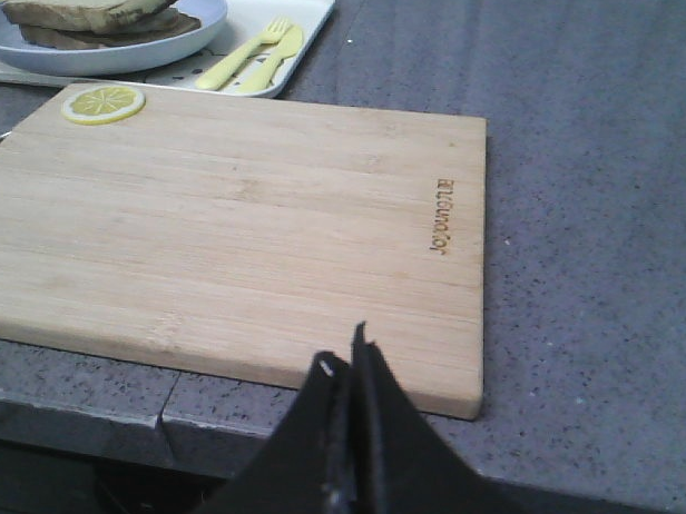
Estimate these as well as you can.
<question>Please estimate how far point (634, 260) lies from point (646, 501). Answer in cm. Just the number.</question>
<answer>14.3</answer>
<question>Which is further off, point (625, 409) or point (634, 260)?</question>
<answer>point (634, 260)</answer>
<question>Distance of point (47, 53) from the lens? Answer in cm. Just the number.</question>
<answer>42.8</answer>
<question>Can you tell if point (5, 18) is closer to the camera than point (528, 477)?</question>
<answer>no</answer>
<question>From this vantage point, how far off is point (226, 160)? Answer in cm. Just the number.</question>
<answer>35.8</answer>
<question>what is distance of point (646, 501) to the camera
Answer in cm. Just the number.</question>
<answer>21.4</answer>
